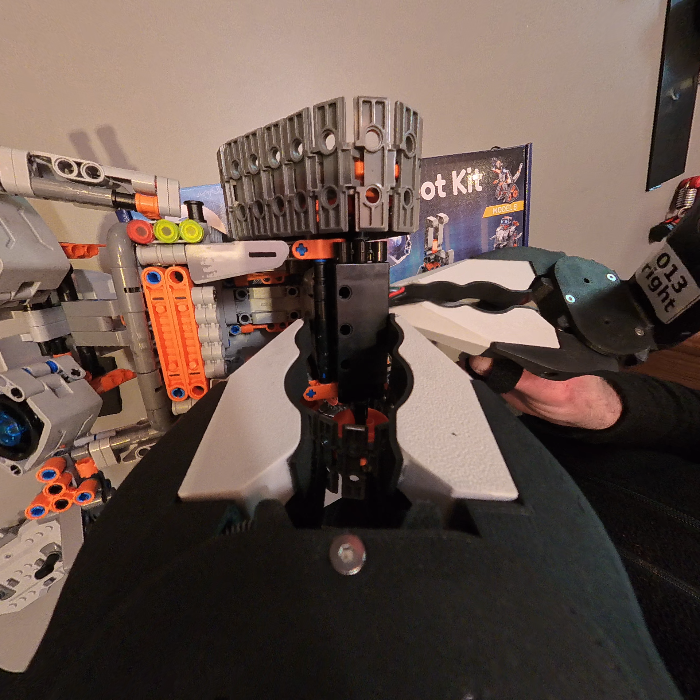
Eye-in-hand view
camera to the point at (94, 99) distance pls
The camera is separated from the point at (94, 99) by 198 millimeters.
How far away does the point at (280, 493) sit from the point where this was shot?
The range from the camera to the point at (280, 493) is 70 millimeters.
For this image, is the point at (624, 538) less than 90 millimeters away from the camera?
No
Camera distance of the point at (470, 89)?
From the viewpoint of this photo, the point at (470, 89) is 280 millimeters away.
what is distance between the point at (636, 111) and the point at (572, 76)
The real-world distance between the point at (636, 111) and the point at (572, 76) is approximately 116 millimeters.
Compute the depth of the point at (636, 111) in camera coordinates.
Relative to the camera, the point at (636, 111) sits at a depth of 352 millimeters.
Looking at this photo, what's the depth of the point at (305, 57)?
The distance from the camera to the point at (305, 57) is 230 millimeters.
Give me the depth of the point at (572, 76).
The distance between the lens and the point at (572, 76) is 311 millimeters.
